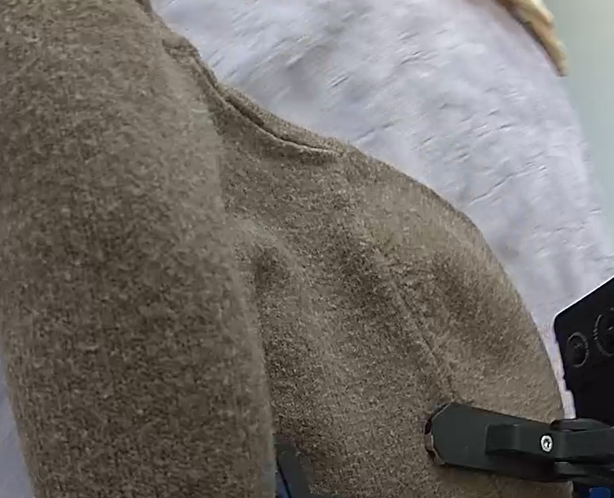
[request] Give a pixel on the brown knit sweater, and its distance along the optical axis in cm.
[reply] 118,236, 7.7 centimeters
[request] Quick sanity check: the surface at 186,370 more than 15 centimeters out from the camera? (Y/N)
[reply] N
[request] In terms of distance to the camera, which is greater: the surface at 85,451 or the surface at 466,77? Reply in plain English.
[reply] The surface at 466,77, I'd say.
